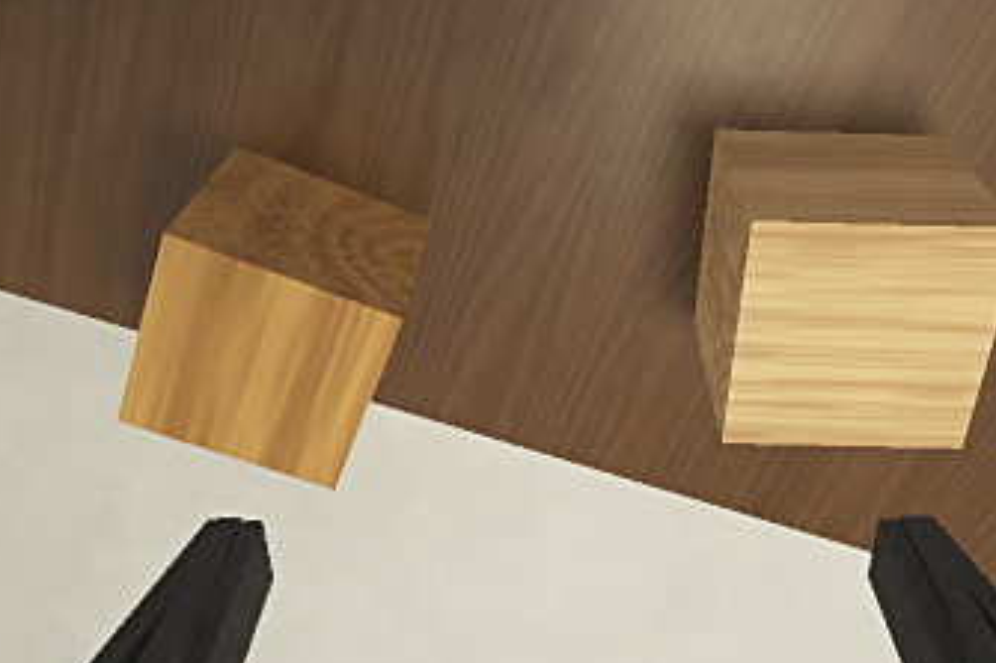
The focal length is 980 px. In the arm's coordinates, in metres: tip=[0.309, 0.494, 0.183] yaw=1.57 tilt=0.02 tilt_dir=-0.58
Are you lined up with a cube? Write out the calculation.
Cube: at (848, 289)
Going straight down, the gripper lands at: (568, 138)
Gap right in the image ≈ 0.051 m
Gap up in the image ≈ -0.011 m
Image right, in the arm's axes = (cos(yaw), sin(yaw)) = (cos(1.57), sin(1.57)) = (0.001, 1.000)
Image up, in the arm's axes = (-sin(yaw), cos(yaw)) = (-1.000, 0.001)
Move = gap right · image right + gap up · image up = 0.051 · (0.001, 1.000) + (-0.011) · (-1.000, 0.001) = (0.011, 0.051) m
Target = tip + move = (0.309, 0.494) + (0.011, 0.051) = (0.320, 0.545) m
Length of the move = √(0.011² + 0.051²) = 0.052 m
Lined up (within 0.02 m)? 0.052 ≥ 0.02, so no
